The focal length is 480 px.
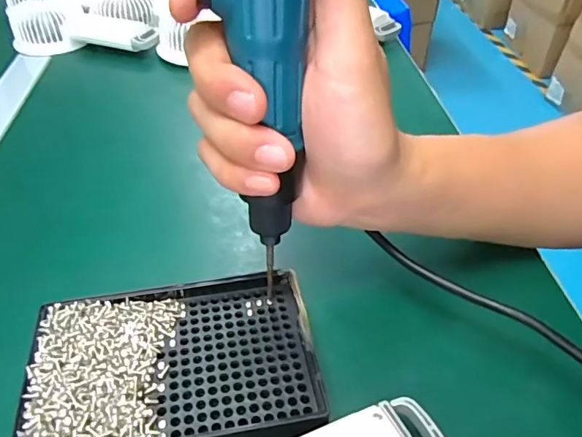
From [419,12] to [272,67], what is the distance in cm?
192.4

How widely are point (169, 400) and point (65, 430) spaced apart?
0.150ft

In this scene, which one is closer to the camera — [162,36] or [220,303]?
[220,303]

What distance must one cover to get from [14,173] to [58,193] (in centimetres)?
4.1

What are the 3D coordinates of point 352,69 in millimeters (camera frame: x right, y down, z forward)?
(23, -57, 187)

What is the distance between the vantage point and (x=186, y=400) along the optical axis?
0.223 meters

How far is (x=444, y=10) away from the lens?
2.587 metres

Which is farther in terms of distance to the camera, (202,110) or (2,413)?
(2,413)

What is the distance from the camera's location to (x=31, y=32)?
0.530 m

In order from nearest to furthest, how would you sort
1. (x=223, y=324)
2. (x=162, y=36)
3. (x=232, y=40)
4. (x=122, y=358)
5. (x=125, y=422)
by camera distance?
(x=232, y=40) < (x=125, y=422) < (x=122, y=358) < (x=223, y=324) < (x=162, y=36)

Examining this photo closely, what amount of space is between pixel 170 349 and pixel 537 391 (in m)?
0.185

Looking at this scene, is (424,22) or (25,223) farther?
(424,22)

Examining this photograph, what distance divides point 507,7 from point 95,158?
7.820 ft

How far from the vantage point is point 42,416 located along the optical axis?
20.4cm

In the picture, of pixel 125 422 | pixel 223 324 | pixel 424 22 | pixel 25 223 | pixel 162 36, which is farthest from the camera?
pixel 424 22

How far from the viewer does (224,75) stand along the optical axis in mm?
185

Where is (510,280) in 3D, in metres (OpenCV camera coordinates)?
(0.135, 0.039, 0.303)

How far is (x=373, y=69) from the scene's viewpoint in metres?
0.190

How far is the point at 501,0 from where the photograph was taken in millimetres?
2260

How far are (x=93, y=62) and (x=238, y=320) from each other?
0.398 m

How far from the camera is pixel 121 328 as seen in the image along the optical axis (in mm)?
243

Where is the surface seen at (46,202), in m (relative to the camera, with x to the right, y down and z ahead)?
(-0.184, -0.012, 0.353)

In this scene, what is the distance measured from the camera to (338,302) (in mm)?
279
